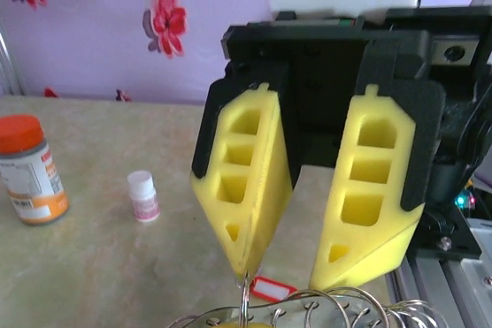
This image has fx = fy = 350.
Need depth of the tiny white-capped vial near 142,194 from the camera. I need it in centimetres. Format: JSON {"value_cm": 36.8}
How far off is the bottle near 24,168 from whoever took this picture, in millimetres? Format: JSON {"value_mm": 340}
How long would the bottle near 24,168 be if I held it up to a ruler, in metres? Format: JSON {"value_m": 0.116}
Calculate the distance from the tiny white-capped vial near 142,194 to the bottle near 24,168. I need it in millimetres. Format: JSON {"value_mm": 116}
